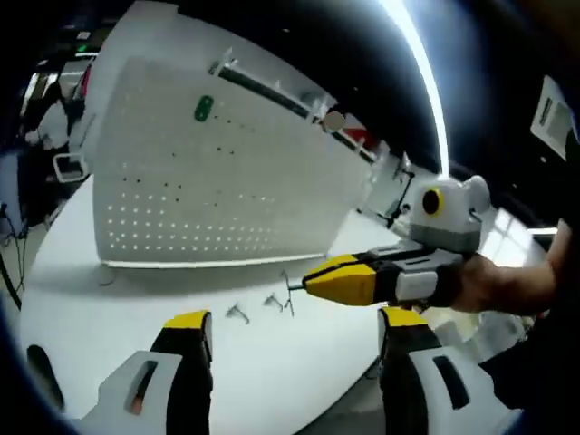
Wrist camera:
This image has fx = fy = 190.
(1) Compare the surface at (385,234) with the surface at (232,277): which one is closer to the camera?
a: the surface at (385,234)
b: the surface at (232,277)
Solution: b: the surface at (232,277)
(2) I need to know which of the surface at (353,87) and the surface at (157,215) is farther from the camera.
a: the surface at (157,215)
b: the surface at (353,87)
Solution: b: the surface at (353,87)
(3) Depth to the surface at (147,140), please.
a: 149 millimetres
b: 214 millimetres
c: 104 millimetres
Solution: b: 214 millimetres
